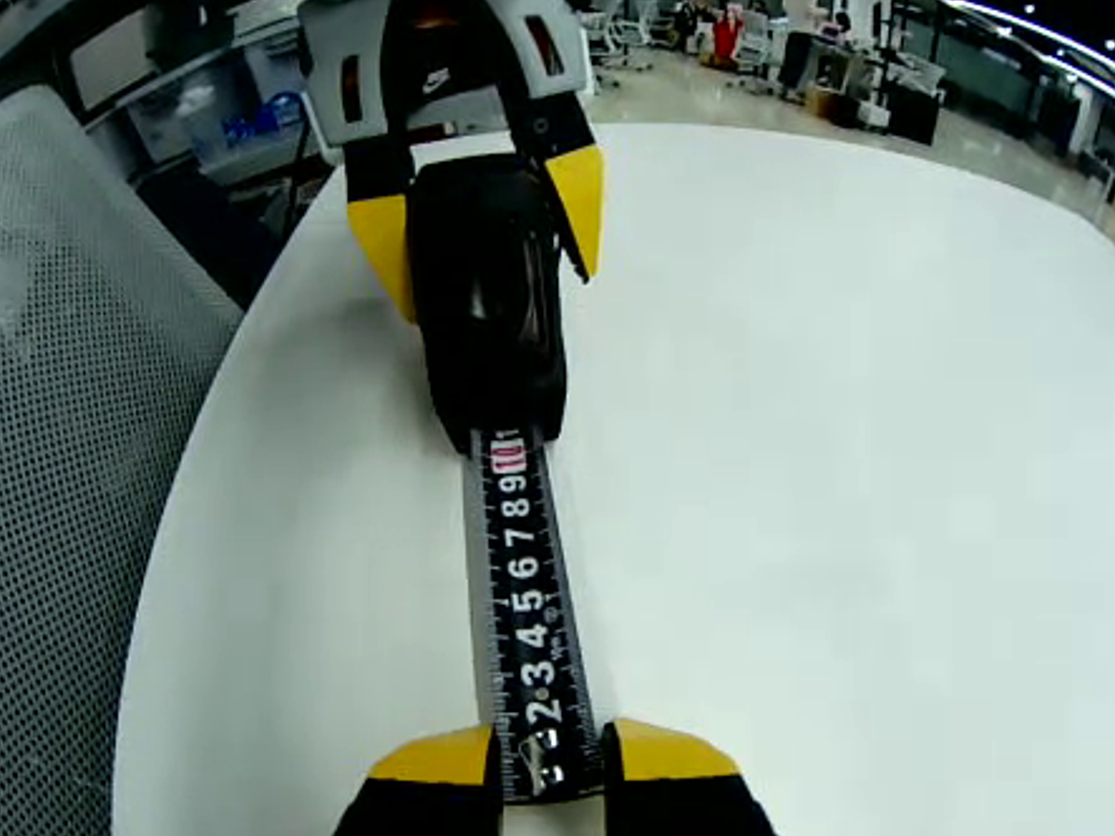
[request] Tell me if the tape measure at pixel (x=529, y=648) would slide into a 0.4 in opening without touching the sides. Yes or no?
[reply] No.
